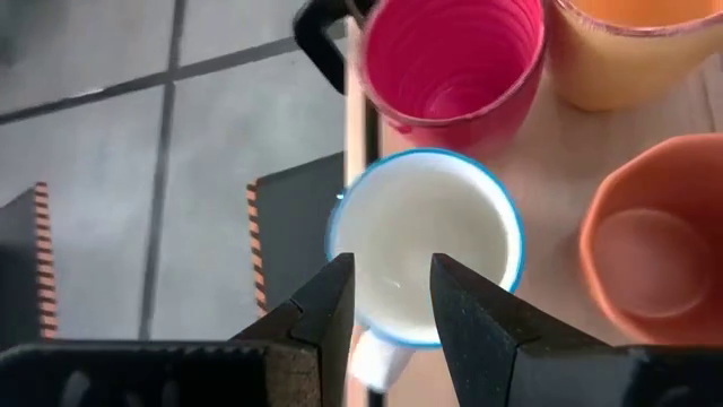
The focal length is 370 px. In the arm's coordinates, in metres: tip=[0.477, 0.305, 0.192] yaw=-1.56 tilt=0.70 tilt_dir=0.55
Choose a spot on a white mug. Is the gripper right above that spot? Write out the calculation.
White mug: at (425, 205)
Spot straight below the gripper: (470, 283)
Offset right in the image ≈ -0.001 m
Offset up in the image ≈ 0.029 m
Image right, in the arm's axes = (cos(yaw), sin(yaw)) = (cos(-1.56), sin(-1.56)) = (0.011, -1.000)
Image up, in the arm's axes = (-sin(yaw), cos(yaw)) = (1.000, 0.011)
Move = offset right · image right + offset up · image up = -0.001 · (0.011, -1.000) + 0.029 · (1.000, 0.011) = (0.029, 0.001) m
Goal = tip + move = (0.477, 0.305) + (0.029, 0.001) = (0.506, 0.306) m
Distance to move = √(0.029² + 0.001²) = 0.029 m
Lined up (within 0.02 m)? 0.029 ≥ 0.02, so no
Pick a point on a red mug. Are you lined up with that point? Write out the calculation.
Red mug: at (453, 51)
Spot straight below the gripper: (470, 283)
Offset right in the image ≈ 0.008 m, after correcting for the viewing angle (in raw pixels, the point is left of the landing spot)
Offset up in the image ≈ 0.132 m
Image right, in the arm's axes = (cos(yaw), sin(yaw)) = (cos(-1.56), sin(-1.56)) = (0.011, -1.000)
Image up, in the arm's axes = (-sin(yaw), cos(yaw)) = (1.000, 0.011)
Move = offset right · image right + offset up · image up = 0.008 · (0.011, -1.000) + 0.132 · (1.000, 0.011) = (0.132, -0.007) m
Goal = tip + move = (0.477, 0.305) + (0.132, -0.007) = (0.609, 0.298) m
Distance to move = √(0.132² + (-0.007)²) = 0.132 m
Lined up (within 0.02 m)? 0.132 ≥ 0.02, so no
